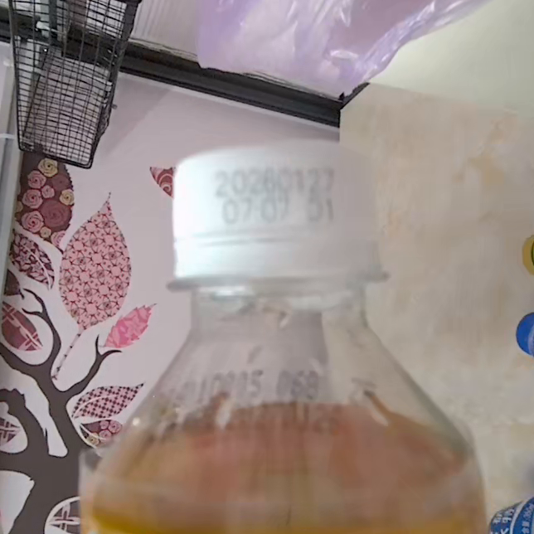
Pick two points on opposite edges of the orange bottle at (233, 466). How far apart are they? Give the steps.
Physical span ≈ 4.7 cm
Opposite edges: (92, 471), (473, 459)
Span in the image = √((473 − 92)² + (471 − 459)²) = 381 px
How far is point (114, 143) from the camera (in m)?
0.772
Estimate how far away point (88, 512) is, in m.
0.068
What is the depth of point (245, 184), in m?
0.073
